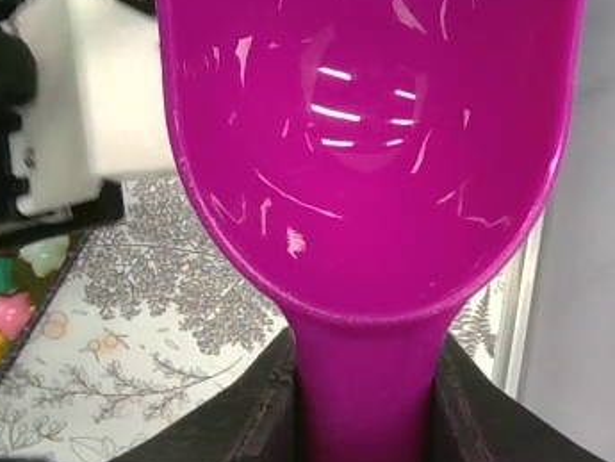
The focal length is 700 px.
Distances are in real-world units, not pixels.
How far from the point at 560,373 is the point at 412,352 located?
0.394 m

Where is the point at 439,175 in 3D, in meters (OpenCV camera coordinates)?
(0.020, -0.008, 0.107)

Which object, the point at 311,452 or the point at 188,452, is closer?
the point at 188,452

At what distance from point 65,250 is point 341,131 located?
1.016 feet

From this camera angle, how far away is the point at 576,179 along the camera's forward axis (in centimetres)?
49.0

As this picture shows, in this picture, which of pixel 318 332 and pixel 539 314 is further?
pixel 539 314

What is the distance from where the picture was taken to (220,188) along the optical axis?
0.106 metres

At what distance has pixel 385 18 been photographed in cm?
10.3

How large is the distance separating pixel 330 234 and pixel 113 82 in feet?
0.352

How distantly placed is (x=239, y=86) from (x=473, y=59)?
1.36 inches

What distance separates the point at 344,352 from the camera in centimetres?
10.6

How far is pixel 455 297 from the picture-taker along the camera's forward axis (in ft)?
0.334

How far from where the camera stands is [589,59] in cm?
50.7

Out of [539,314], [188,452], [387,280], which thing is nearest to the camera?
[188,452]

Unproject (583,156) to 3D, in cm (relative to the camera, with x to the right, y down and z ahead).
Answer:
(19.8, -5.4, 48.8)

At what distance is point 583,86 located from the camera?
0.507 m

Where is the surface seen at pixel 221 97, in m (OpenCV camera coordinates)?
(-0.012, -0.019, 0.104)

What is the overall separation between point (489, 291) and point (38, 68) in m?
0.338

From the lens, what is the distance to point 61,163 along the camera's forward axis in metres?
0.204

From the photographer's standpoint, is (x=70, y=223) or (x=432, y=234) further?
(x=70, y=223)

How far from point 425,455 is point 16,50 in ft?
0.533

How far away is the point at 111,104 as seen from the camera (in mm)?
190

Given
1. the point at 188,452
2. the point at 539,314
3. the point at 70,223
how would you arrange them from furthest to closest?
the point at 539,314 > the point at 70,223 > the point at 188,452
